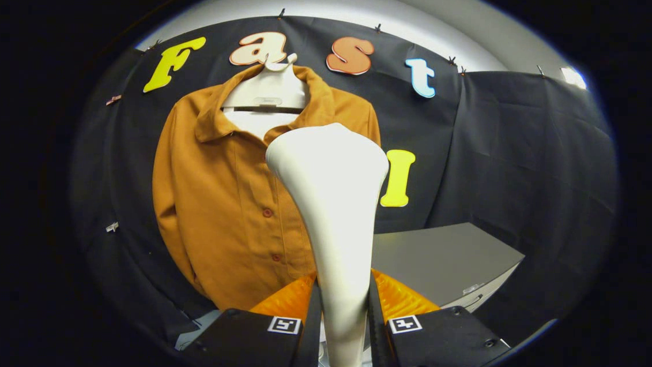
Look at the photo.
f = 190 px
How far are the orange-brown button shirt seen at (226, 208) and the white garment steamer seen at (336, 208) from each other in inches?
9.6
How far are pixel (402, 199) and pixel (472, 120) from each other in inches?
29.1
How far are pixel (248, 213) and pixel (347, 235) from each other in inches?
9.2
How far are pixel (407, 109) and pixel (198, 223) from each other in inches?
37.5
Say which is nearer to the lens: the orange-brown button shirt seen at (226, 208) or the white garment steamer seen at (336, 208).
white garment steamer
